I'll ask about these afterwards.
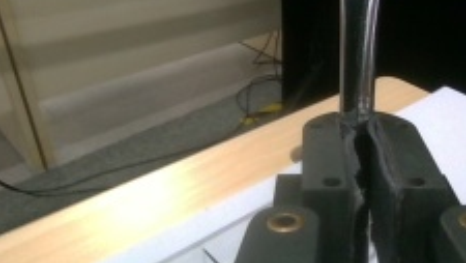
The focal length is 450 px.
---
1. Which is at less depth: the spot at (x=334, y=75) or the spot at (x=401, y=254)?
The spot at (x=401, y=254).
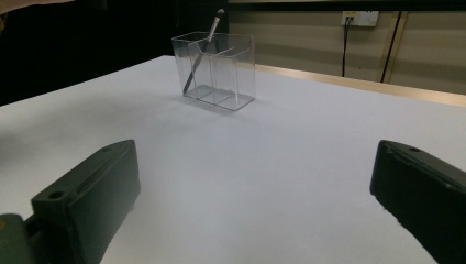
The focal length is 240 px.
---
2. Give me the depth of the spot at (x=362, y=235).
0.18 metres.
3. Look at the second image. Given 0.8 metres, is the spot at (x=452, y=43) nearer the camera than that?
Nope.
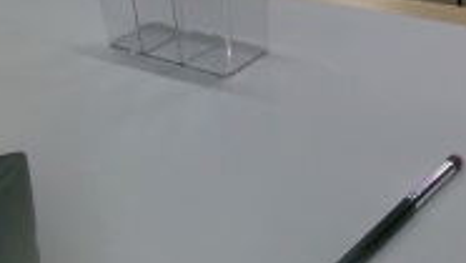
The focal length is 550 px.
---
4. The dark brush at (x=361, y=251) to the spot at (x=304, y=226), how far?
0.03 metres.
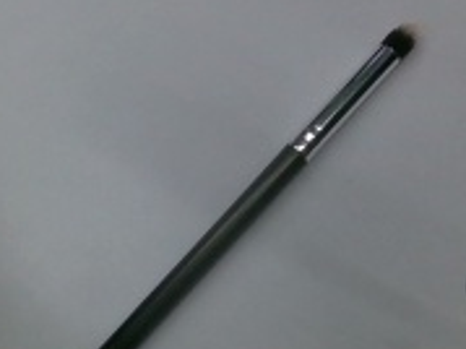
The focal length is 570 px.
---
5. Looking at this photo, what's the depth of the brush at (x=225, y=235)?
0.16 metres.
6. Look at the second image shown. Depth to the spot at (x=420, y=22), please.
1.14 metres.
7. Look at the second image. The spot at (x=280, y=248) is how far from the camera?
0.18 metres.
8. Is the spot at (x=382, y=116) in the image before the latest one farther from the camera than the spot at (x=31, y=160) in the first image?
Nope.
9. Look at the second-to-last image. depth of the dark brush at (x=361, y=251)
0.23 metres.
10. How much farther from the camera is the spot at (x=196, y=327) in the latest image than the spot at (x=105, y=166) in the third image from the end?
0.08 metres.
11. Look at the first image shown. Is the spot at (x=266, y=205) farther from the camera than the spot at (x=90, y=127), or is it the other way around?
The spot at (x=90, y=127).
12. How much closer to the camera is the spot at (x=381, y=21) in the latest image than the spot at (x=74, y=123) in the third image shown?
0.18 metres.
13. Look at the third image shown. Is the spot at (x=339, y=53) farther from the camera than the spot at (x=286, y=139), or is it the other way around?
The spot at (x=339, y=53).
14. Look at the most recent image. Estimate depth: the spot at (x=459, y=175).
0.16 metres.
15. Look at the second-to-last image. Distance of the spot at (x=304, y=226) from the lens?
0.25 metres.
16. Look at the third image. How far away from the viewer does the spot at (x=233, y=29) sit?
0.38 metres.
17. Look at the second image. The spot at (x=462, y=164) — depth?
0.24 metres.
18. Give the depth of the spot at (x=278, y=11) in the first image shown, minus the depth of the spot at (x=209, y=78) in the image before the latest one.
1.52 metres.
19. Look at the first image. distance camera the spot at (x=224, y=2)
1.72 metres.
